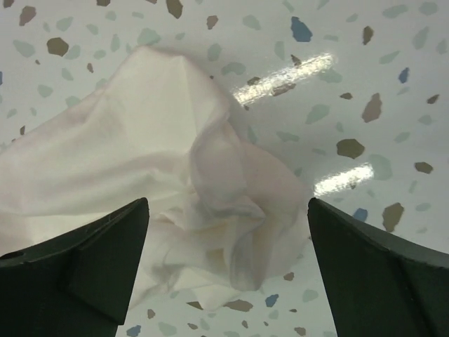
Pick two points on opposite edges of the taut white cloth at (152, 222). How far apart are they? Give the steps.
Actual size ≈ 21.9 cm
Opposite edges: (67, 109), (216, 306)
Size in pixels = sqrt((216 - 67)^2 + (306 - 109)^2) = 247 px
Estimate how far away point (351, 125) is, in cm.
21.6
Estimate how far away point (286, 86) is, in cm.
21.8
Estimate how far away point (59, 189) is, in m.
0.225
